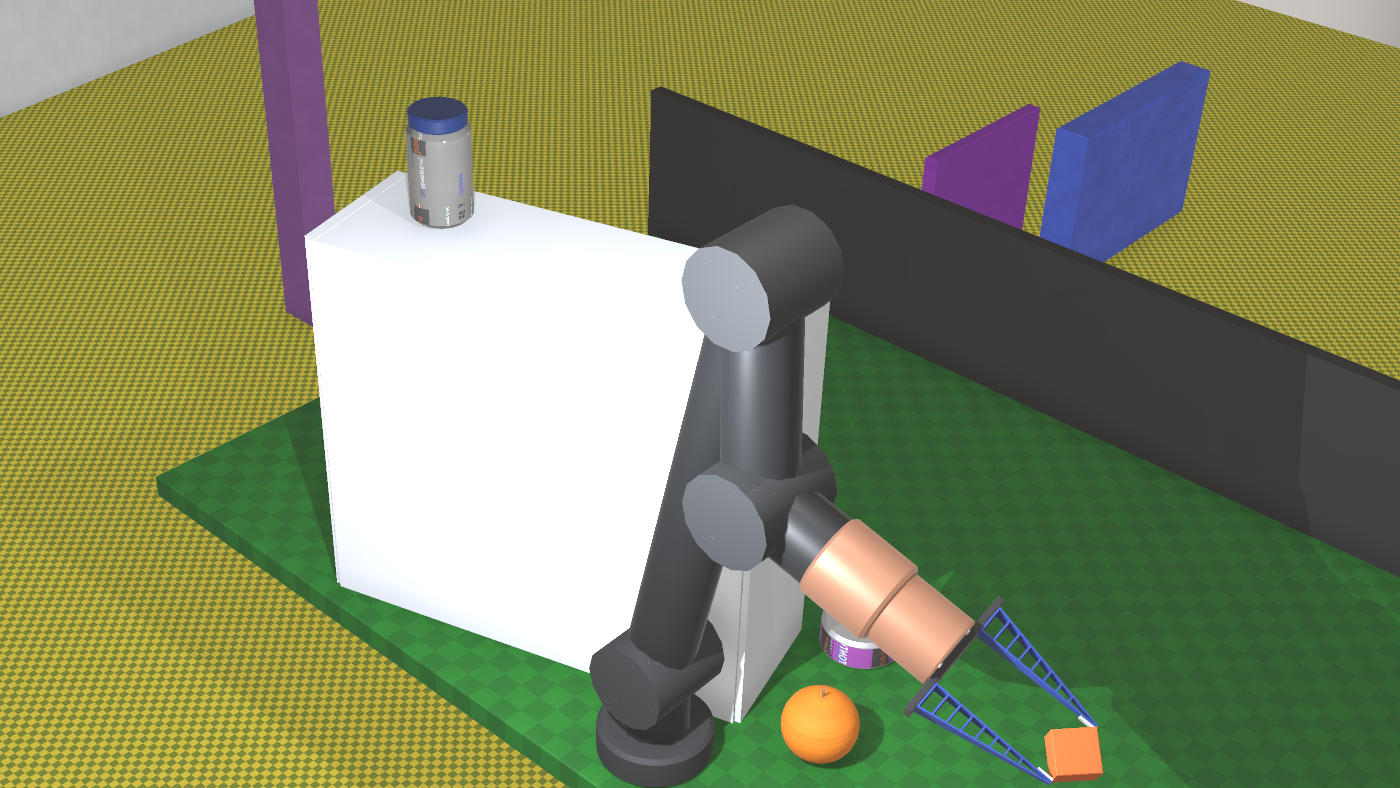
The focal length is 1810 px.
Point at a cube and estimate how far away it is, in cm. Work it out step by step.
Pixel: (1073, 754)
Opposite edges: (1047, 756), (1100, 753)
Apparent size = sqrt((1100 - 1047)^2 + (756 - 753)^2) = 53 px
Physical size: about 4.0 cm
Depth = focal length * physical size / apparent size = 1810 * 4.0 / 53 = 136.6 cm
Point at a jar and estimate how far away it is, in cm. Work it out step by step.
Pixel: (439, 162)
Opposite edges: (436, 97), (443, 228)
Apparent size = sqrt((443 - 436)^2 + (228 - 97)^2) = 131 px
Physical size: about 12.3 cm
Depth = focal length * physical size / apparent size = 1810 * 12.3 / 131 = 169.9 cm
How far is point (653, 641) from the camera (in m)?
1.607
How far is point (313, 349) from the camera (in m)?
3.973
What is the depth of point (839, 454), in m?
2.152
